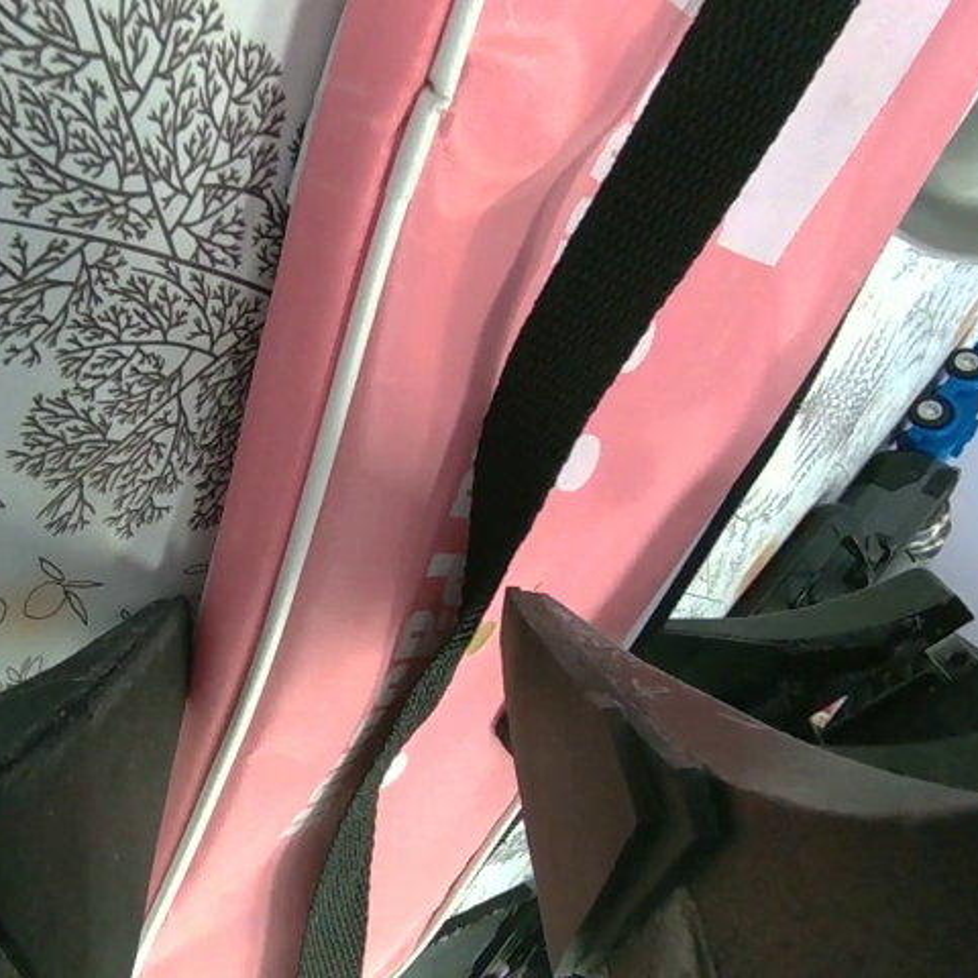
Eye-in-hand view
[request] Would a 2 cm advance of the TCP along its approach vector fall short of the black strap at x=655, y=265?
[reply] yes
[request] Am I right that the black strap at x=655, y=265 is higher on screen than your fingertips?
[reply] yes
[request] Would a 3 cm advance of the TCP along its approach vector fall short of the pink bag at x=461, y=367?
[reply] no
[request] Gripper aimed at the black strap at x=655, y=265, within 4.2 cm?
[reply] no
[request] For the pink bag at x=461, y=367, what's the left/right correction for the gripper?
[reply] right: 1.7 cm
